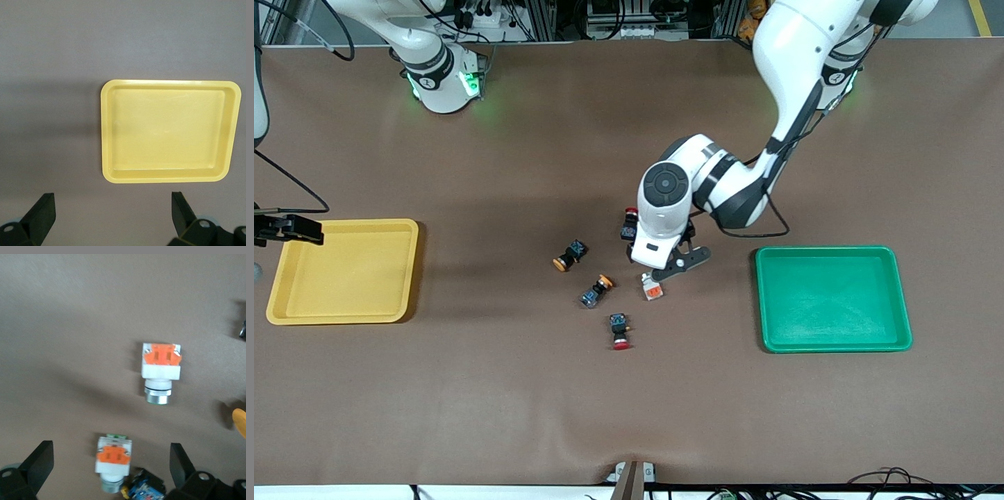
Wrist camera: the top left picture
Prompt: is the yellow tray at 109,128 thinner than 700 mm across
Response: Yes

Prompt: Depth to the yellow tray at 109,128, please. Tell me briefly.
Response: That's 490 mm.

